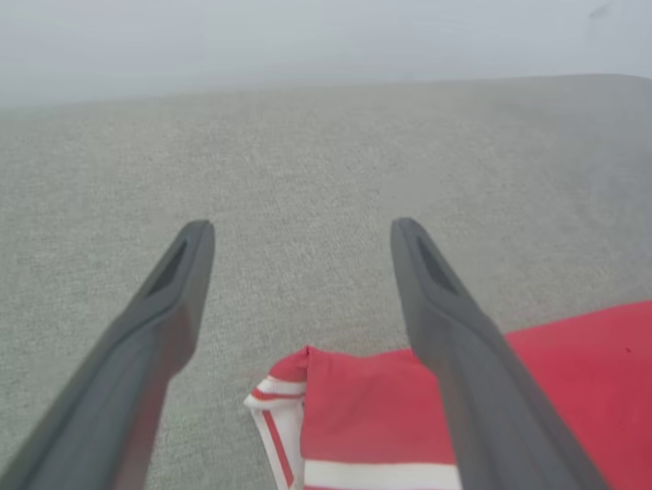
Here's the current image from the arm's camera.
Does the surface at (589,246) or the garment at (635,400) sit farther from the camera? the surface at (589,246)
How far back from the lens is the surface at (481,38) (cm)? It's about 71.2 centimeters away.
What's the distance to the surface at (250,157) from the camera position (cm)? About 35.8 centimeters.
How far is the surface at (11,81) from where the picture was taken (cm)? 53.8 centimeters.
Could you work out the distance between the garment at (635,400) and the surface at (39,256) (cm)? I'd say 34.9 centimeters.
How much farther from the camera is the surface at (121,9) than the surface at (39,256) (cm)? 24.5 centimeters, approximately.
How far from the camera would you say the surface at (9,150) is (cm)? It's 34.2 centimeters away.
